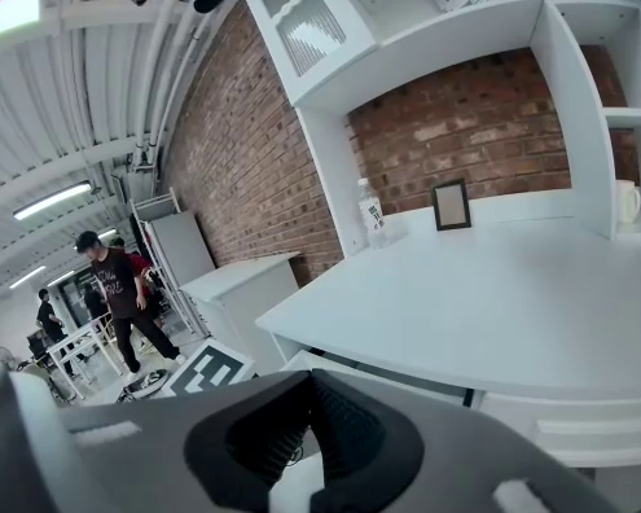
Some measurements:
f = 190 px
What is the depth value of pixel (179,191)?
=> 219.4 cm
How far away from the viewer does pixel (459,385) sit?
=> 13.5 cm
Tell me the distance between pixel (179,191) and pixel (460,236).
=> 295.7 cm
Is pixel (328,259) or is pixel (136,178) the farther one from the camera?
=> Pixel (136,178)
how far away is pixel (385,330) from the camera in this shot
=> 23.5 cm
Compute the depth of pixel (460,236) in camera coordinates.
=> 47.3 cm
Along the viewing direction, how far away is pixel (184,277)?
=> 182.4 cm
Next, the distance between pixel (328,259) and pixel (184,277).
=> 170.3 cm
